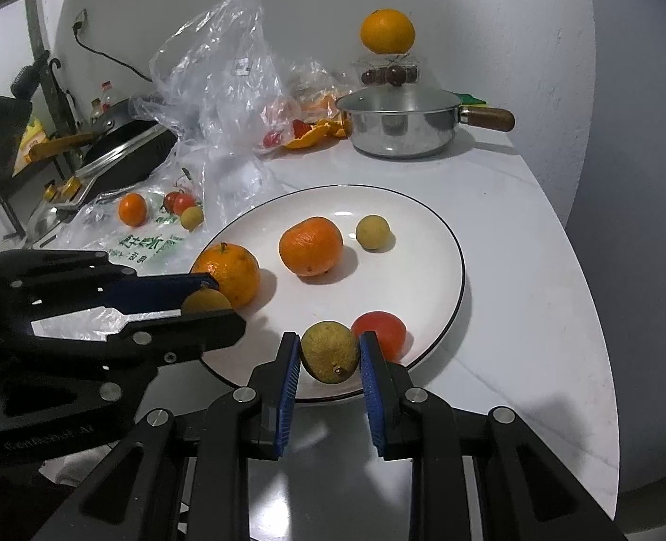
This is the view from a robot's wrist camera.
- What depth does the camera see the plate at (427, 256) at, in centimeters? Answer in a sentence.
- The z-distance from the camera to the plate at (427, 256) is 18.2 cm.
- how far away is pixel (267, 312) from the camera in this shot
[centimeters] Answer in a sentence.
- Relative to the camera, pixel (267, 312) sits at a depth of 18.4 cm.
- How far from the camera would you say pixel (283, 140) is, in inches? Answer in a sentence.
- The estimated depth of pixel (283, 140) from the camera is 14.6 in.
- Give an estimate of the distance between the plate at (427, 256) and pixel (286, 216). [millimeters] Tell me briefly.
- Straight-line distance, the plate at (427, 256) to pixel (286, 216): 119 mm.
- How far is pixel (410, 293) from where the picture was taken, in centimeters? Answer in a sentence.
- Pixel (410, 293) sits 17.3 cm from the camera.
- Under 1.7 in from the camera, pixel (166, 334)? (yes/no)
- No
